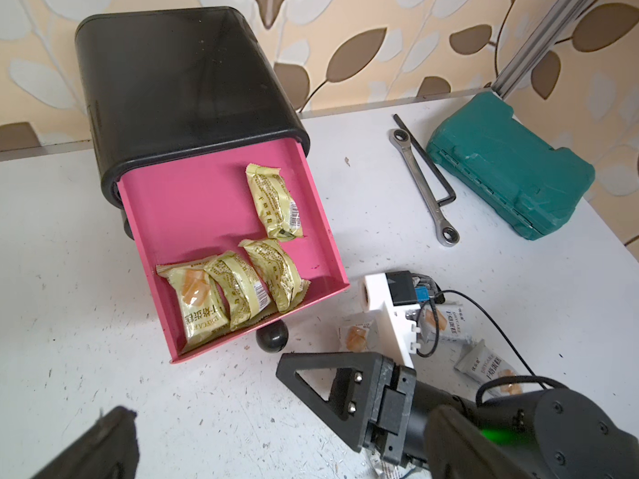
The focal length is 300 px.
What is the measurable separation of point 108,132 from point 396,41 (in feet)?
1.66

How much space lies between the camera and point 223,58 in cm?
31.4

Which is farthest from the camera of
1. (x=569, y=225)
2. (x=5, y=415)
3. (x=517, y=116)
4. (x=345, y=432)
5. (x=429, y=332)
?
(x=517, y=116)

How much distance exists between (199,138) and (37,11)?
27.4cm

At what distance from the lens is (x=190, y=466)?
290 millimetres

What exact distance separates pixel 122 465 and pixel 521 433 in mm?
220

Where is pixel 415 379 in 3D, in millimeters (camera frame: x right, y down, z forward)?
(72, 102, 242)

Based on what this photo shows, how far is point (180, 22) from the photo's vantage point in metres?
0.33

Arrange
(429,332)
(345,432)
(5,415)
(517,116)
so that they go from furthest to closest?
(517,116)
(429,332)
(5,415)
(345,432)

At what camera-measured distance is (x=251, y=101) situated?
0.29 meters

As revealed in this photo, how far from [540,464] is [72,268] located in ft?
1.55

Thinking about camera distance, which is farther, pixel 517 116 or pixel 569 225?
pixel 517 116

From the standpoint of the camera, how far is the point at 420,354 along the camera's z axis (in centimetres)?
41.0

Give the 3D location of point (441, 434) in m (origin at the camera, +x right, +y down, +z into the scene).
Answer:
(0.035, 0.054, 0.092)

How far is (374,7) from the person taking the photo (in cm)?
49.8

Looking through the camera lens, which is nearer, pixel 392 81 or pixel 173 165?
pixel 173 165

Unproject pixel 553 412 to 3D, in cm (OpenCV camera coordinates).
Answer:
(13.9, 9.8, 19.7)

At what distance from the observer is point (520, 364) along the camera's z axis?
44.2 cm

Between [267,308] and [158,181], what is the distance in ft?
0.51

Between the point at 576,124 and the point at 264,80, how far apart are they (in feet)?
2.29

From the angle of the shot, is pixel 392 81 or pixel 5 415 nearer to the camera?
pixel 5 415

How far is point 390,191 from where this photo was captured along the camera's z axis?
53.1 centimetres

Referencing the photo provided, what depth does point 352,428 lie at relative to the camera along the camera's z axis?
223 millimetres
